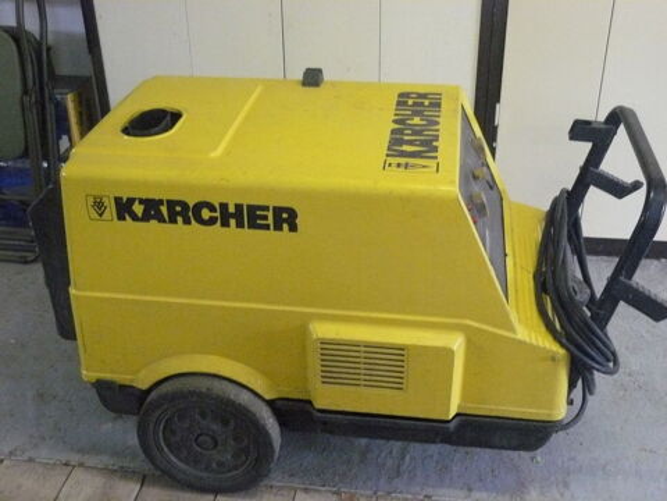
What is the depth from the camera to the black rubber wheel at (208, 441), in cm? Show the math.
Edges: (136, 433), (280, 433)
Real span across the view: about 31.7 cm
Span in the image = 280 - 136 = 144 px
Focal length: about 810 px
Distance = focal length * real span / span in the image = 810 * 31.7 / 144 = 178.3 cm
